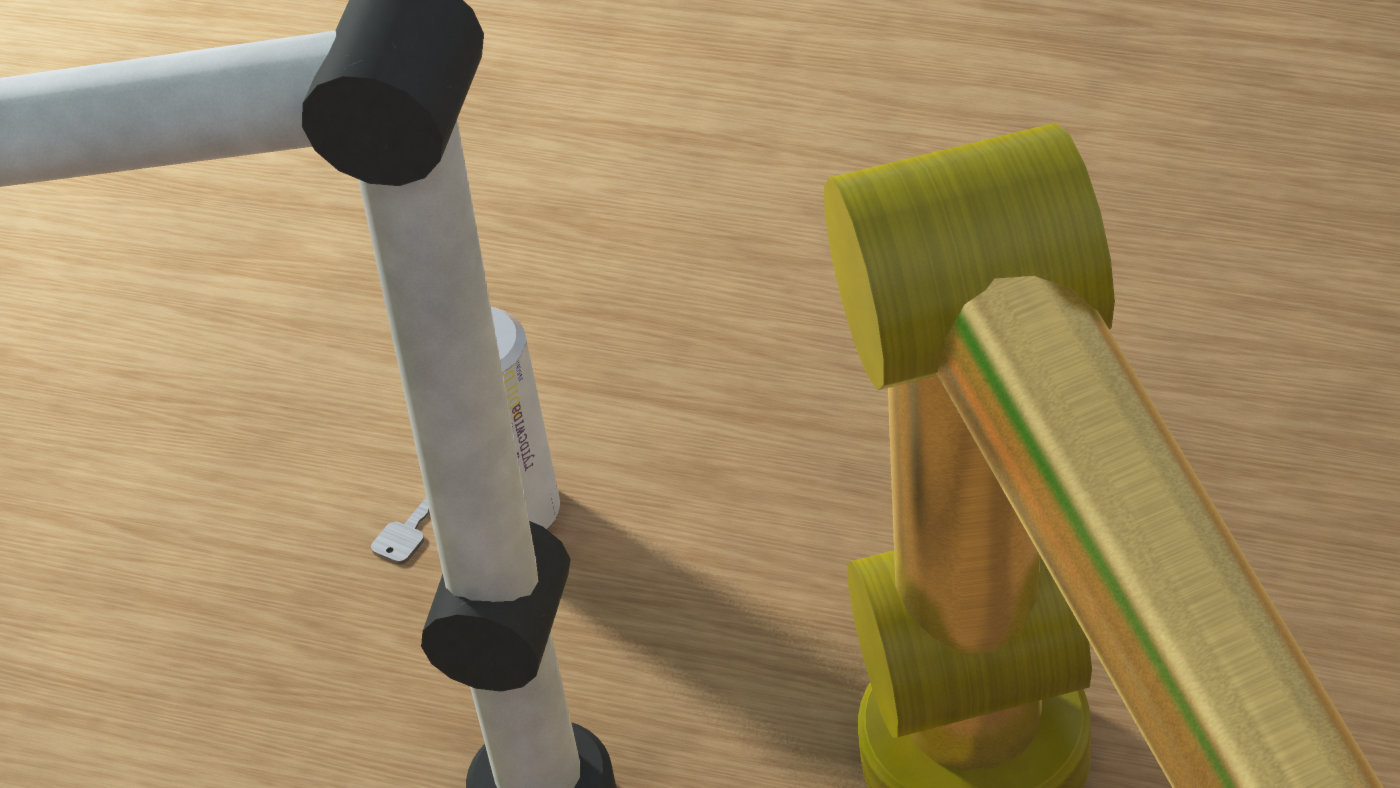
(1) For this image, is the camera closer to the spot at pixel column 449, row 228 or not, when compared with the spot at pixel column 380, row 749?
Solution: yep
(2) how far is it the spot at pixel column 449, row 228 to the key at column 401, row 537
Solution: 0.47 m
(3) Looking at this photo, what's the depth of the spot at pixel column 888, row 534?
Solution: 1.56 m
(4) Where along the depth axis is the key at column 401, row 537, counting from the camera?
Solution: 1.59 m
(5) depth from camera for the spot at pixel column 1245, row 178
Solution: 1.72 m
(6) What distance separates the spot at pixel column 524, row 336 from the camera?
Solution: 1.51 m
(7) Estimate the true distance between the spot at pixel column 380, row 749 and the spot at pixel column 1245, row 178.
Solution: 0.60 m
